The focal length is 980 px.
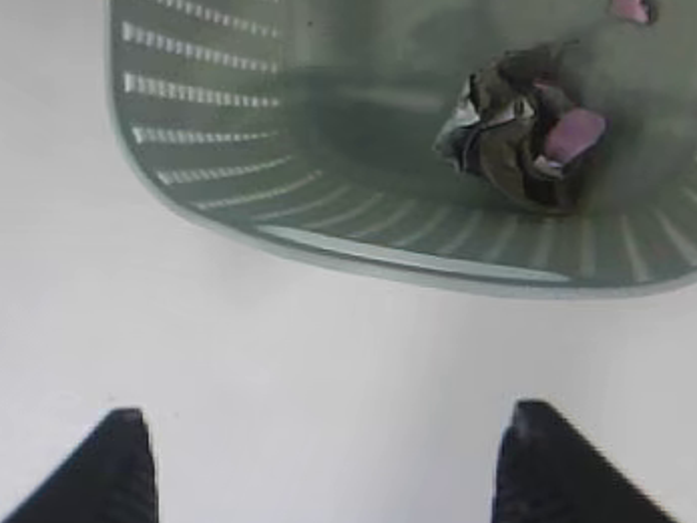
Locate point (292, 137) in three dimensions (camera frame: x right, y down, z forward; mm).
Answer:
(-17, -37, 295)

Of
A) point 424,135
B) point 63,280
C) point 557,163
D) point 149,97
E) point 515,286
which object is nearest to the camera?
point 515,286

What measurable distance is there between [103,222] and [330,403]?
96mm

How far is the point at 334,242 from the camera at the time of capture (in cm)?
21.6

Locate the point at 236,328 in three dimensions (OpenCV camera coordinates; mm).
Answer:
(-36, 21, 314)

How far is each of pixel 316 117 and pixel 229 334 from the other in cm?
7.4

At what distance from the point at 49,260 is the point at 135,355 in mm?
44

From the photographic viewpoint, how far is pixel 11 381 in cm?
33.5

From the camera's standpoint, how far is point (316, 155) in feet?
0.976

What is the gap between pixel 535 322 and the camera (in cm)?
28.9

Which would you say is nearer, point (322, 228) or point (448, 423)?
point (322, 228)

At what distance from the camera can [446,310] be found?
11.65 inches

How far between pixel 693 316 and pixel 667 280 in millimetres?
90

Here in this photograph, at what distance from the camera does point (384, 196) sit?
0.949 ft

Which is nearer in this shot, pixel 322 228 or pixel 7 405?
pixel 322 228

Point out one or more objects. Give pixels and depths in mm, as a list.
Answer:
- basket [485,254]: 228 mm

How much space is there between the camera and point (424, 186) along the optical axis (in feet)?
0.958

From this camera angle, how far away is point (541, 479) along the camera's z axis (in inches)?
3.90
